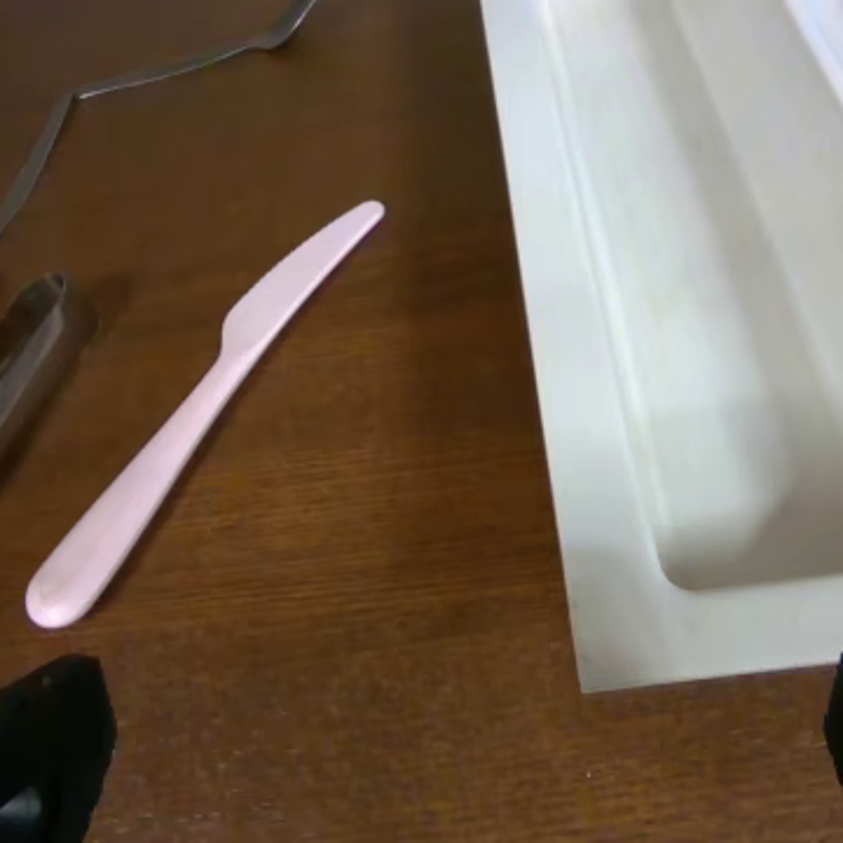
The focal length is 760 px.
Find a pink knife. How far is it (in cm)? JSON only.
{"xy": [85, 560], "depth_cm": 21.8}
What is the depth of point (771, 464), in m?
0.203
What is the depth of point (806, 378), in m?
0.215
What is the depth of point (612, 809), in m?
0.169
